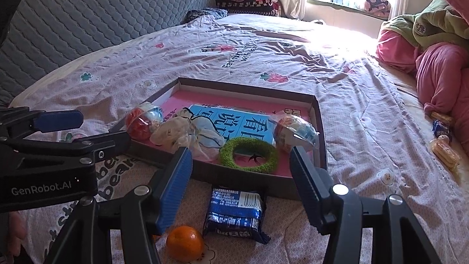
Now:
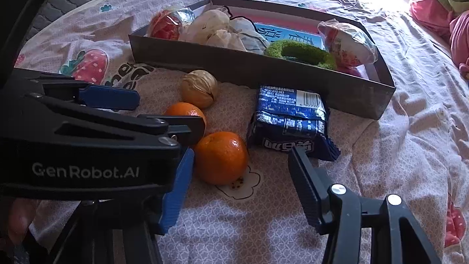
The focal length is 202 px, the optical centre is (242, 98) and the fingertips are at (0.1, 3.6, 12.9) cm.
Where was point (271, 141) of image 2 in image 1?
[220, 230]
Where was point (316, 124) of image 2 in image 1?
[251, 221]
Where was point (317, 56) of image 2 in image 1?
[264, 151]
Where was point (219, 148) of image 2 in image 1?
[182, 243]
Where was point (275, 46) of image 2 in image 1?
[227, 147]
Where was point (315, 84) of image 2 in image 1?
[257, 183]
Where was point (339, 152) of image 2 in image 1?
[270, 238]
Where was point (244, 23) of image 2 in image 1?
[203, 122]
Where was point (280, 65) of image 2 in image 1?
[229, 170]
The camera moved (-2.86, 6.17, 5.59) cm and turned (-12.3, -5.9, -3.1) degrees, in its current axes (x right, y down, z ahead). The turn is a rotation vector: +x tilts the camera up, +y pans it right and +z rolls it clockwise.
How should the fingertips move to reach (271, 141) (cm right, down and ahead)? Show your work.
Match in image 1: (220, 230)
Lens distortion: too large to triangulate
Estimated depth ≈ 13.5 cm
Right of the camera = (x − centre x) × depth / focal length = (271 − 242) × 13.5 / 202 = 1.9 cm
Down from the camera = (y − centre y) × depth / focal length = (141 − 98) × 13.5 / 202 = 2.9 cm
Offset = (right, down, depth) − fingertips = (1.9, 2.9, 13.5) − (0.1, 3.6, 12.9) = (1.8, -0.7, 0.6) cm
Would closing now pinch that exact spot? maybe
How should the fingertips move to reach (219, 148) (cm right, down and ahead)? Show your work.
Match in image 1: (182, 243)
Lens distortion: too large to triangulate
Estimated depth ≈ 12.0 cm
Right of the camera = (x − centre x) × depth / focal length = (219 − 242) × 12.0 / 202 = -1.4 cm
Down from the camera = (y − centre y) × depth / focal length = (148 − 98) × 12.0 / 202 = 3.0 cm
Offset = (right, down, depth) − fingertips = (-1.4, 3.0, 12.0) − (0.1, 3.6, 12.9) = (-1.5, -0.6, -0.9) cm
Would closing now pinch that exact spot? yes
